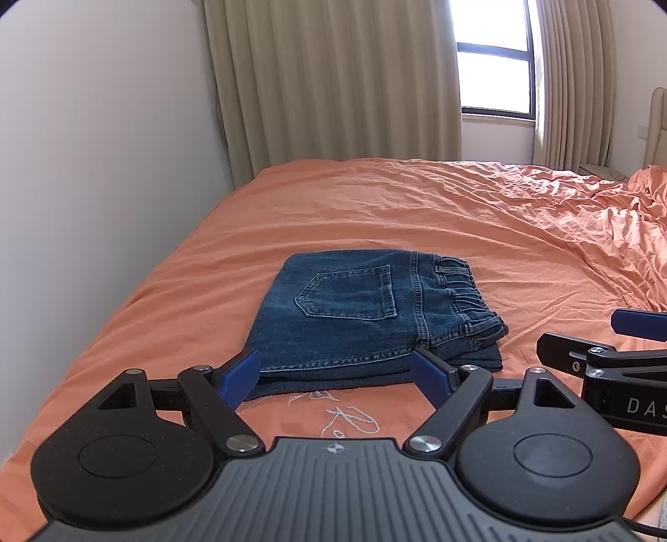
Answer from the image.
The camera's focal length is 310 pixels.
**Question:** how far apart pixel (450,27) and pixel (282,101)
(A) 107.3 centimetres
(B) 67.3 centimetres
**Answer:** (A) 107.3 centimetres

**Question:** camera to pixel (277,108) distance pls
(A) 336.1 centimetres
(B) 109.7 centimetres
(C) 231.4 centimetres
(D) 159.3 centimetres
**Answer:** (D) 159.3 centimetres

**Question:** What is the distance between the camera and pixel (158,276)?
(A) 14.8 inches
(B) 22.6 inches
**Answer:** (B) 22.6 inches

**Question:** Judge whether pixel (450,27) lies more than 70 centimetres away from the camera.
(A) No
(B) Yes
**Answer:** (B) Yes

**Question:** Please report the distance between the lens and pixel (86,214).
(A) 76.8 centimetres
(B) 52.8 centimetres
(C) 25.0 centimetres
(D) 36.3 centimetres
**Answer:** (A) 76.8 centimetres

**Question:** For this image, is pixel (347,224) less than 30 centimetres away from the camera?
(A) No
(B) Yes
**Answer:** (A) No

